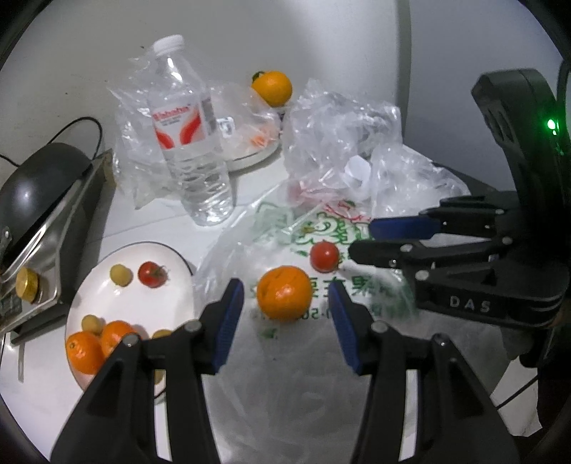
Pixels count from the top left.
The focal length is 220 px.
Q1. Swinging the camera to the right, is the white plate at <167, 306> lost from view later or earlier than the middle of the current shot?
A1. earlier

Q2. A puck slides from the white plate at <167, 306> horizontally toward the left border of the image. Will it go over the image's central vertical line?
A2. no

